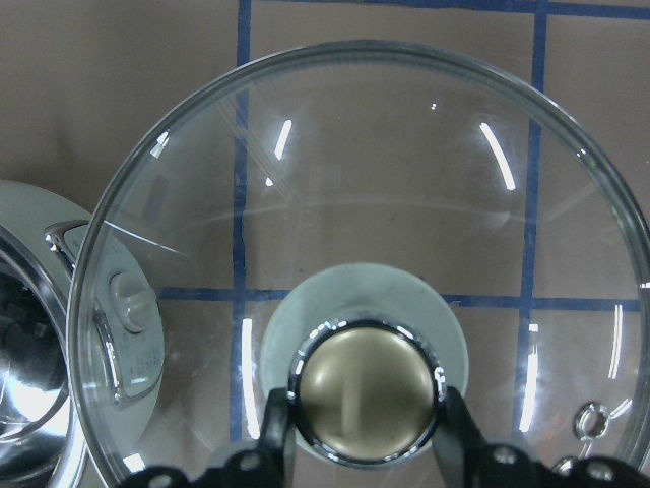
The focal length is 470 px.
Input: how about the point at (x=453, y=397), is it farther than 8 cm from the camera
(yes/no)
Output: Yes.
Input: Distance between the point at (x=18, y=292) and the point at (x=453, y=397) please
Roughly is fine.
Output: Around 32 cm.
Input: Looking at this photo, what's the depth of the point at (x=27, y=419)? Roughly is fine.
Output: Around 33 cm.
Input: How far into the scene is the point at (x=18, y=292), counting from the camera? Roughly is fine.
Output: Around 33 cm.
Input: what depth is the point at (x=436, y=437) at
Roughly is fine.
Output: Around 15 cm.
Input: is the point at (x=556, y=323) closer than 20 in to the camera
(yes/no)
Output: Yes.
